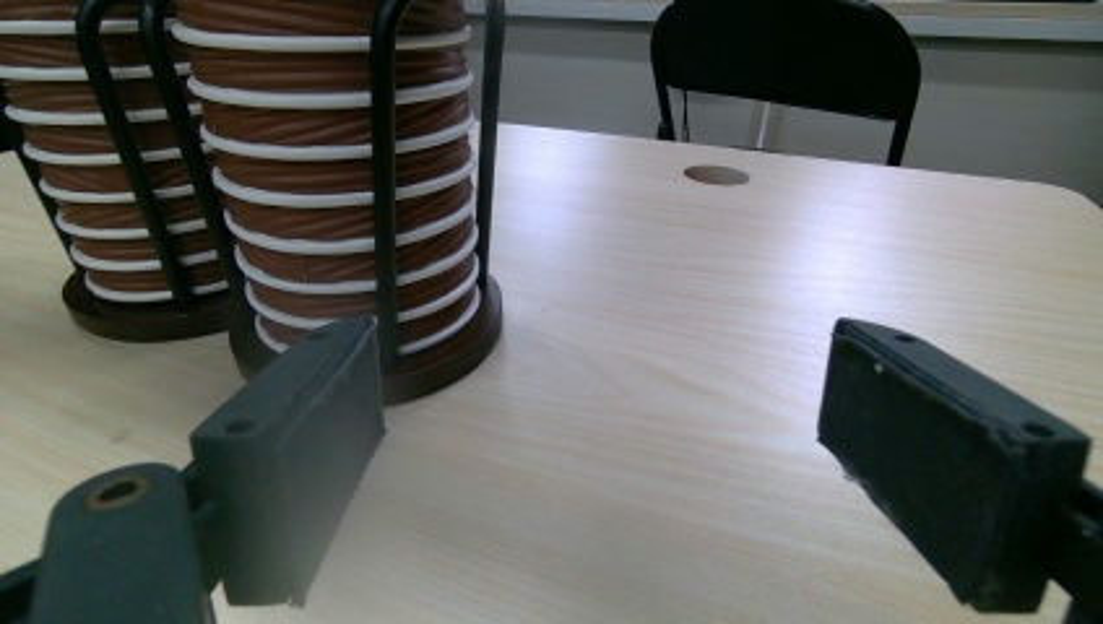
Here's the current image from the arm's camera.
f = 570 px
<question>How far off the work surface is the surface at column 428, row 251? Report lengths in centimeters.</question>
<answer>5.1 centimetres</answer>
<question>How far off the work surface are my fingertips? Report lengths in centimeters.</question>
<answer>7.0 centimetres</answer>
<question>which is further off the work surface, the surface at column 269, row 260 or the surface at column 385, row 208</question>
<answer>the surface at column 385, row 208</answer>
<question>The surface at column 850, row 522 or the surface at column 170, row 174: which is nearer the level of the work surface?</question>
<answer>the surface at column 850, row 522</answer>
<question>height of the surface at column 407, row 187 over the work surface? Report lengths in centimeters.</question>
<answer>7.5 centimetres</answer>
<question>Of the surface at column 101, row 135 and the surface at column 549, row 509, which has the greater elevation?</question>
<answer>the surface at column 101, row 135</answer>
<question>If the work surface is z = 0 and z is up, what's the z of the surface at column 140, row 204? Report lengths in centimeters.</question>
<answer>5.8 centimetres</answer>
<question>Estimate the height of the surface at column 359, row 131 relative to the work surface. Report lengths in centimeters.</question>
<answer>9.4 centimetres</answer>
